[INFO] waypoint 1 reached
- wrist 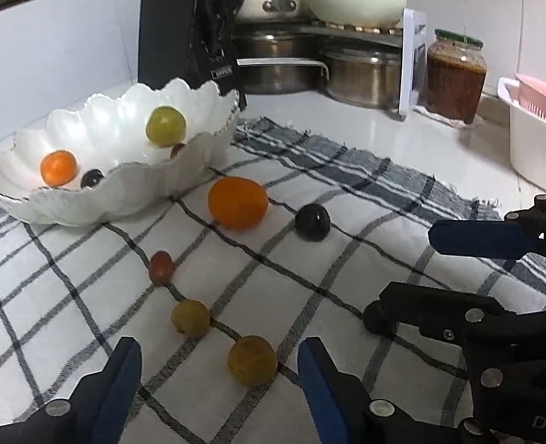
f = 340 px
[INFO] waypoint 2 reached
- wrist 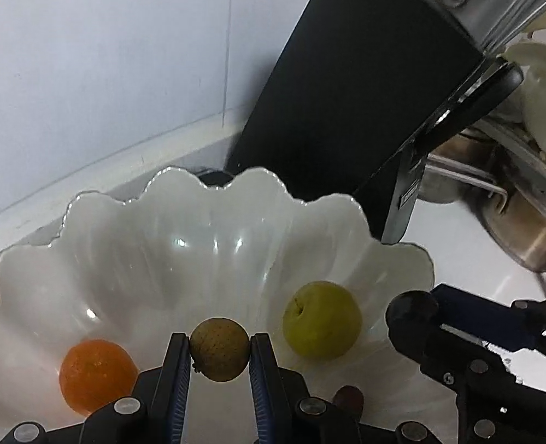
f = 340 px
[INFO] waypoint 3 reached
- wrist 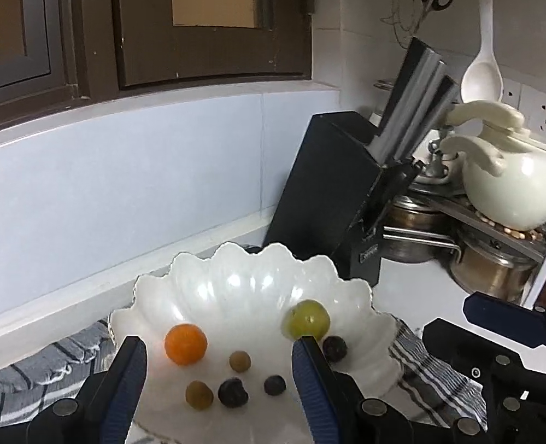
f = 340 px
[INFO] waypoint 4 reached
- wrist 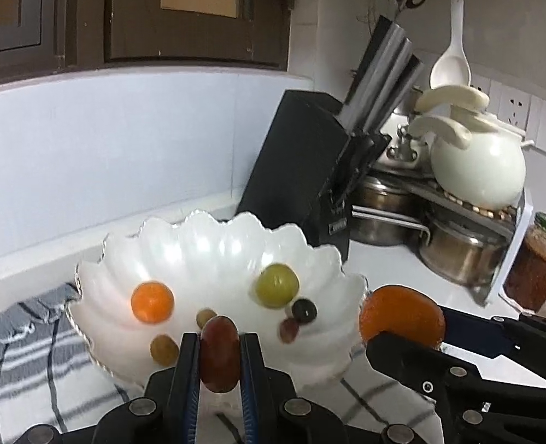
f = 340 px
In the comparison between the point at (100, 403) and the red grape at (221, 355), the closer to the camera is the red grape at (221, 355).
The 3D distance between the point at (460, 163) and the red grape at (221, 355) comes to 42.7cm.
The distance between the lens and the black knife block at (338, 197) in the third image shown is 37.9cm.
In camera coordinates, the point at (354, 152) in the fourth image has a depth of 35.8cm.
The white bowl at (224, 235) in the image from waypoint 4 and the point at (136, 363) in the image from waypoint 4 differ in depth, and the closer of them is the point at (136, 363) in the image from waypoint 4.
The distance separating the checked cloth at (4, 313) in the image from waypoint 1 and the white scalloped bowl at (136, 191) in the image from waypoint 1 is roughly 14.5cm.
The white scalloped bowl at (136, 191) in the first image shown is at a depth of 23.5cm.
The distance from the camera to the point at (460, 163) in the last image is 40.7cm.
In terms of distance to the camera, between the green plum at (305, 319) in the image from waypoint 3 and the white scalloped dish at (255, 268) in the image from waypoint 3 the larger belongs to the white scalloped dish.
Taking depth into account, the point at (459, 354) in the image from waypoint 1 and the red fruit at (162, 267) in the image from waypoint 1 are 20.2cm apart.
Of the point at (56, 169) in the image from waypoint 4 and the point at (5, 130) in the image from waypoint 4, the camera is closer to the point at (5, 130) in the image from waypoint 4.
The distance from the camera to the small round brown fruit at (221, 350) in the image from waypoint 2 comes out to 10.6cm.
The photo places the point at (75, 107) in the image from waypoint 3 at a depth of 32.6cm.
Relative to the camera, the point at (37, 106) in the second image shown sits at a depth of 16.9cm.
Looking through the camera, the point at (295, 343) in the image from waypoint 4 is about 31.8cm away.
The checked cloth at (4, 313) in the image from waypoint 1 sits 19.2cm from the camera.
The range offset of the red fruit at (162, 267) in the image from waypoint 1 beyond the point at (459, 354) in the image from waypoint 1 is 4.9cm.
